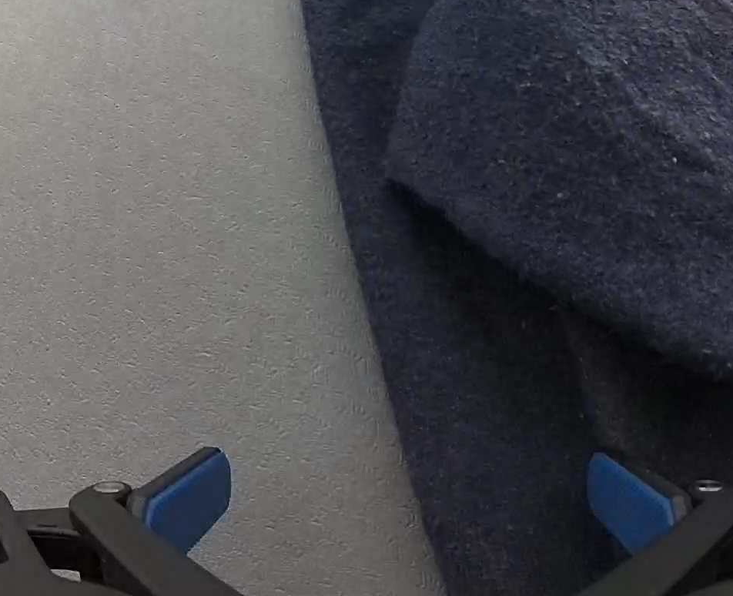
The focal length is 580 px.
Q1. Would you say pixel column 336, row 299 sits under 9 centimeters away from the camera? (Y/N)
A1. N

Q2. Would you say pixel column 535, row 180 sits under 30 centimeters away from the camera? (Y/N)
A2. Y

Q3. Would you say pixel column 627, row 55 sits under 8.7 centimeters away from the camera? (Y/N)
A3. N

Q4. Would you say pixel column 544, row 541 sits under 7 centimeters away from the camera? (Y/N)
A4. N

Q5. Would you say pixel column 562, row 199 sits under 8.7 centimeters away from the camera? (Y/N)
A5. N

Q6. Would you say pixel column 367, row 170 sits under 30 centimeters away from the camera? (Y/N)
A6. Y

